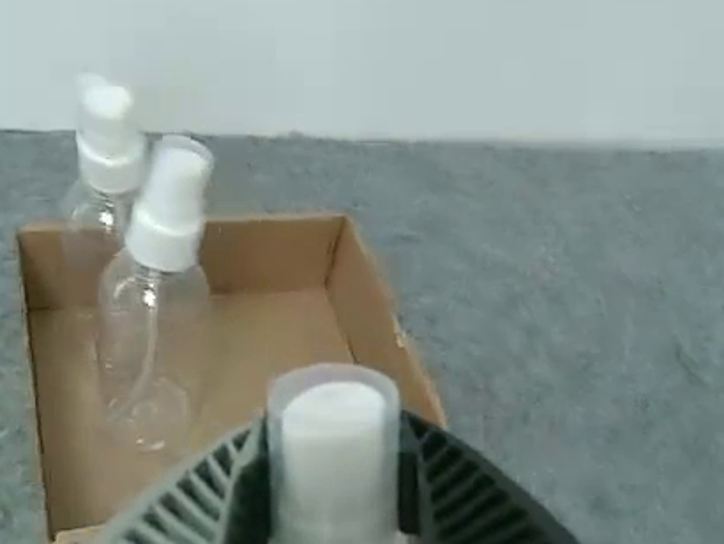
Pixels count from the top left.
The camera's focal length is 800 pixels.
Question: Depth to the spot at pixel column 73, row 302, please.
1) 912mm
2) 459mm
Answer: 2)

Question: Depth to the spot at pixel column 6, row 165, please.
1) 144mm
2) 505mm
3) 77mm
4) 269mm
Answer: 2)

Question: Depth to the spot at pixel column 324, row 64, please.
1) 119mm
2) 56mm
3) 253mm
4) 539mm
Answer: 4)

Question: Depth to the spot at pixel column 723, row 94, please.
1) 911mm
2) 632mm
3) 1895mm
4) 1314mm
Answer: 2)

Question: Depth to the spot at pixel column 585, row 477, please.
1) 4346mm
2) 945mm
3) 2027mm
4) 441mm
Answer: 4)

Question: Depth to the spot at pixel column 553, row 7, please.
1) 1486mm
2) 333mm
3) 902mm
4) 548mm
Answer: 4)

